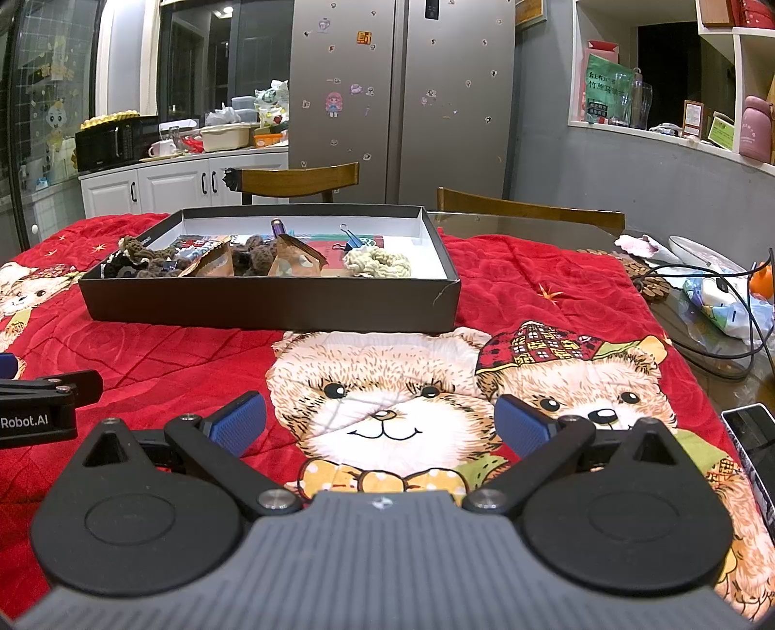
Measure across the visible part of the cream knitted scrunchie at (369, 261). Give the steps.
Actual size ≈ 6.2 cm
Opposite edges: (343, 261), (409, 262)
Size in the image = √((409 − 343)² + (262 − 261)²) = 66 px
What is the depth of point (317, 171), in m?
1.102
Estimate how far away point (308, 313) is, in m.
0.250
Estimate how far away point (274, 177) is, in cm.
110.3
